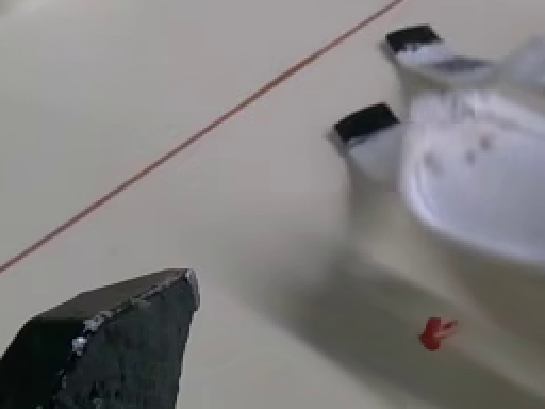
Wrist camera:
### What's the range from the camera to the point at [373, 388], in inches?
about 8 in

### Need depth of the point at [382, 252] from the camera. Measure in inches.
about 10 in

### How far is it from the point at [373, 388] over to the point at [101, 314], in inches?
about 6 in

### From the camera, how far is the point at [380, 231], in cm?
about 25 cm

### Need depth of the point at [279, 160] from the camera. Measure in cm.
about 28 cm

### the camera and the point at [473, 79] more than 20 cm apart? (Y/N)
Y

